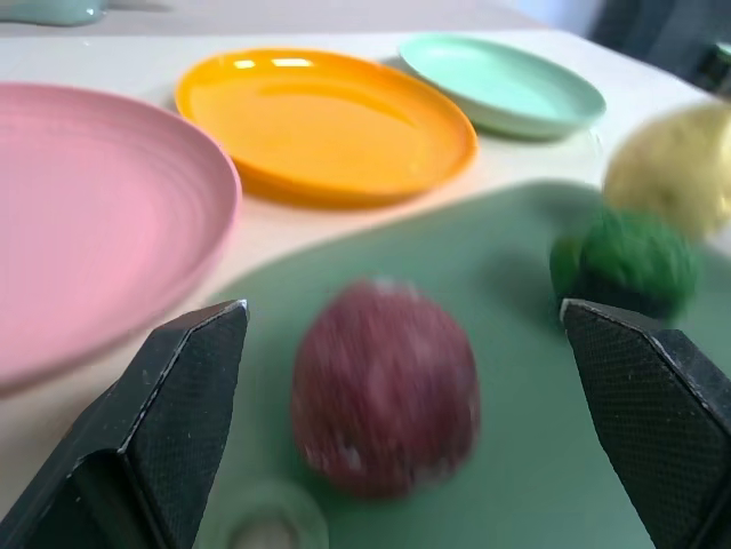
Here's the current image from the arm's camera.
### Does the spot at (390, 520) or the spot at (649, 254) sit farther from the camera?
spot at (649, 254)

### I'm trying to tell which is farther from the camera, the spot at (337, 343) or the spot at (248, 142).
spot at (248, 142)

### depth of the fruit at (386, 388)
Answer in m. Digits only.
0.113

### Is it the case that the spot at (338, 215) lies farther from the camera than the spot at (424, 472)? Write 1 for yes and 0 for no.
1

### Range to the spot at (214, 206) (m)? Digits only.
0.215

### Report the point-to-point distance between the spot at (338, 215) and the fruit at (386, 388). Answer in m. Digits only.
0.149

